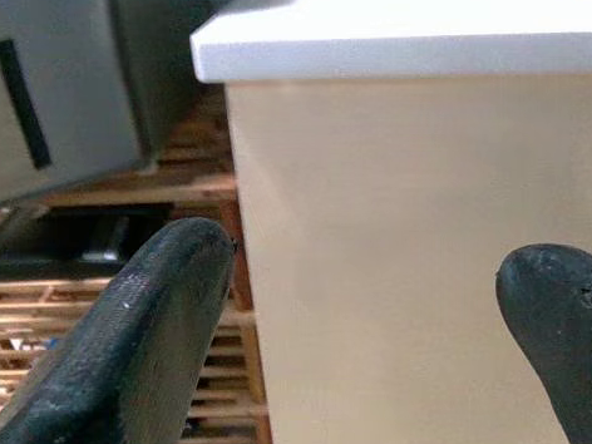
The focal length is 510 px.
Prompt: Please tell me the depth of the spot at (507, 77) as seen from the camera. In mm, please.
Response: Depth: 435 millimetres.

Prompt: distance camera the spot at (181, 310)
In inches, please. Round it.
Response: The camera is 3 inches from the spot at (181, 310).

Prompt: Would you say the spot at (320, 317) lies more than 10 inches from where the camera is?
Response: Yes

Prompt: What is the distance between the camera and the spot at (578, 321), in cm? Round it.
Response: It's 7 centimetres away.

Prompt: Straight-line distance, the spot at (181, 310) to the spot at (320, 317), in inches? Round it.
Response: Roughly 21 inches.

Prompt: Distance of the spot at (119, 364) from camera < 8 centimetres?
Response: Yes

